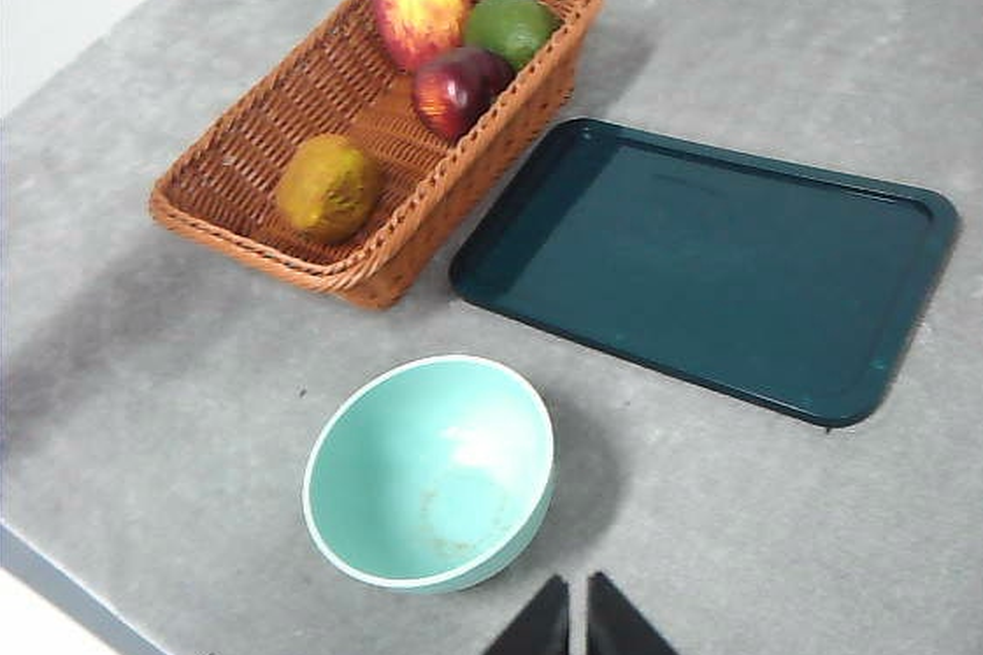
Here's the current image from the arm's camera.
**Question:** Which way along the image's horizontal axis does the plate located at [718, 262] need to go to meet the mint-green bowl located at [432, 471]? Reply with left or right. Answer in JSON.
**Answer:** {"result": "left"}

**Question:** So the gripper opens to 3.1 inches. Is the yellowish fruit narrow enough for it? Answer in JSON.
**Answer:** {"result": true}

**Question:** To reach the plate located at [718, 262], does the yellowish fruit need to go left or right, judging by the image? Answer in JSON.
**Answer:** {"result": "right"}

